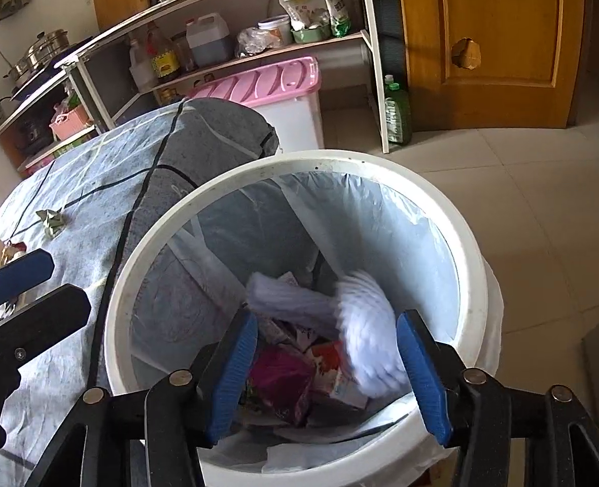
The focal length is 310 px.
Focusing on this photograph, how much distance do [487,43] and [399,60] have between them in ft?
1.125

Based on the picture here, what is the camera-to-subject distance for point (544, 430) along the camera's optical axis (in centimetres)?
4.8

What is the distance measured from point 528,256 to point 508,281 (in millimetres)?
110

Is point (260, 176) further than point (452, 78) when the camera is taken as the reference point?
No

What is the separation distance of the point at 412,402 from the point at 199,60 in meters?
1.344

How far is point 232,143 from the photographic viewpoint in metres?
0.461

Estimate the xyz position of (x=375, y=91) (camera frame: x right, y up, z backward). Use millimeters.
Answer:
(309, 642, -1175)

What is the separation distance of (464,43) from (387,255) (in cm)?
103.6

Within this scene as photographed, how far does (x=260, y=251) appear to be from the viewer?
309 mm

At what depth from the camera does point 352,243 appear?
271mm

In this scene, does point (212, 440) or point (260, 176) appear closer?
point (212, 440)

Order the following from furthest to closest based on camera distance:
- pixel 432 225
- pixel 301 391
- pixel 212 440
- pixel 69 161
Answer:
pixel 69 161 → pixel 301 391 → pixel 432 225 → pixel 212 440

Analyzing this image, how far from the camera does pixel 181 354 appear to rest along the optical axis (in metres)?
0.226

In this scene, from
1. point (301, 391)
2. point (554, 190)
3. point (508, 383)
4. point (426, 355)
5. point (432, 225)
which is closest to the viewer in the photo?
point (426, 355)

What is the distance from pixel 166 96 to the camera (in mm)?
1232

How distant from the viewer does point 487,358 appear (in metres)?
0.122

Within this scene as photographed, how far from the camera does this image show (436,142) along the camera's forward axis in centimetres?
104.6

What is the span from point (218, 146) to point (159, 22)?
1.089 meters

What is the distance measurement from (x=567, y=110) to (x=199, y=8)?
1.632 meters

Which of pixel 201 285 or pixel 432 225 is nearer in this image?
pixel 432 225

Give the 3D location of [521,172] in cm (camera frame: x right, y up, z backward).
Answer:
(76.0, 24.5, -85.7)

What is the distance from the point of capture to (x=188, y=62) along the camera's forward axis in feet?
3.618

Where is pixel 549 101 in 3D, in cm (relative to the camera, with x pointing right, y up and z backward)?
(101.8, 59.2, -87.6)
